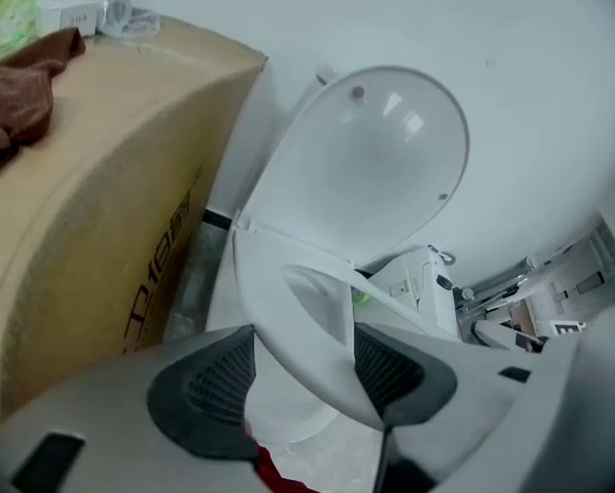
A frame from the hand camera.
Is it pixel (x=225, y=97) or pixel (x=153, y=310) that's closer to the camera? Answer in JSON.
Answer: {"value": "pixel (x=225, y=97)"}
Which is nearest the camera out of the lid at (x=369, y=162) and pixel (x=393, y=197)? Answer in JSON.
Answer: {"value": "lid at (x=369, y=162)"}
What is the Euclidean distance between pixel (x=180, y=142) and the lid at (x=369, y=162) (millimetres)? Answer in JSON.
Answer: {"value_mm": 260}
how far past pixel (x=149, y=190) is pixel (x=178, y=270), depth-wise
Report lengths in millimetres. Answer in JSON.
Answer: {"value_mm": 317}
